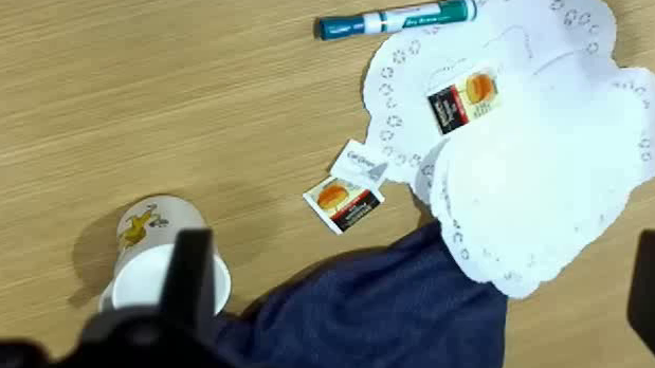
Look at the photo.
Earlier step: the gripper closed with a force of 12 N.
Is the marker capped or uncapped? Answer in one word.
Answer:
Capped
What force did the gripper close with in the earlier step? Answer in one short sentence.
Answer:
The gripper closed with a force of 12 N.
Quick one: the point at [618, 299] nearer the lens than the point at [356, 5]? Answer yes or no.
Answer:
No.
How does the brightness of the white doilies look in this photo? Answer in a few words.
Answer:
Very bright, partly overexposed
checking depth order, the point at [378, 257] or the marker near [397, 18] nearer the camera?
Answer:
marker near [397, 18]
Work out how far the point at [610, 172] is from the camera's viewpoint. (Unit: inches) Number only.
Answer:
30.9
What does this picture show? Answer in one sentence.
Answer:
A wooden surface seen from above holds a mug, a dark blue cloth, white paper doilies, small tea-bag-like packets and a marker, with dark gripper parts at the edges.
